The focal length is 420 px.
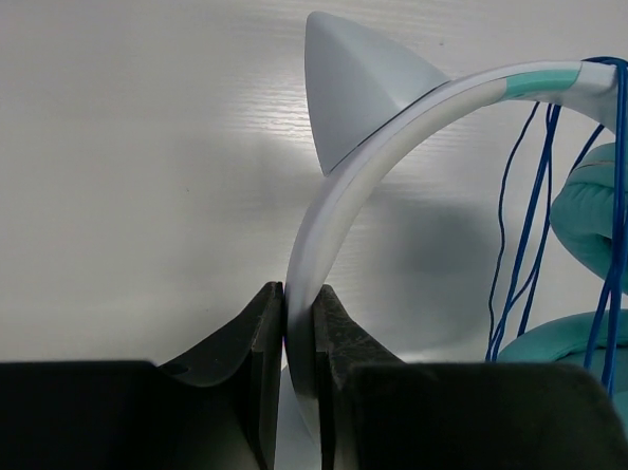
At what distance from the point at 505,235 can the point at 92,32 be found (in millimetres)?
246

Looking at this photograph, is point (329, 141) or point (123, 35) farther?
point (123, 35)

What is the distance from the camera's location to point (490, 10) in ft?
0.792

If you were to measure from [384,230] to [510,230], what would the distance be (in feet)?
0.265

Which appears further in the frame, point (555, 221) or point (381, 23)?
point (381, 23)

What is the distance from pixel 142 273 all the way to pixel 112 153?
0.196 feet

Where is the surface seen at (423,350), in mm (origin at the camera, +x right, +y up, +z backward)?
(64, -67, -239)

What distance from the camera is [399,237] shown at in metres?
0.233

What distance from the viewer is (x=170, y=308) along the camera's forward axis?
0.208 metres

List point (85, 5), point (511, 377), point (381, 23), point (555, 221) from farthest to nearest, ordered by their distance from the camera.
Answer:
point (381, 23)
point (85, 5)
point (555, 221)
point (511, 377)

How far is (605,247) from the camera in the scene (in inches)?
5.70

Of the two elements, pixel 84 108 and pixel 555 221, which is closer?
pixel 555 221

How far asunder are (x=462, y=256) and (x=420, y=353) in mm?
62

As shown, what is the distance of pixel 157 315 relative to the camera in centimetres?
20.6

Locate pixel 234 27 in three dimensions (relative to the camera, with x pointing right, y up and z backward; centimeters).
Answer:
(-4.0, 10.5, -21.1)

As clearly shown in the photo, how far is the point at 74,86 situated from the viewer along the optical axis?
19.6 centimetres

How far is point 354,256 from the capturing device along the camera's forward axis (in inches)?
8.97

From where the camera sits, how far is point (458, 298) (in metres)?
0.242

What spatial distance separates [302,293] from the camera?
120 mm

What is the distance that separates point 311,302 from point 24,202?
15.6 centimetres

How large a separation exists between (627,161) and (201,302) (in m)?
0.185

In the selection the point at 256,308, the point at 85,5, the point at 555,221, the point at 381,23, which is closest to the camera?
the point at 256,308

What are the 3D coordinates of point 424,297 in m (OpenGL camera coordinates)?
(0.064, -0.036, -0.238)
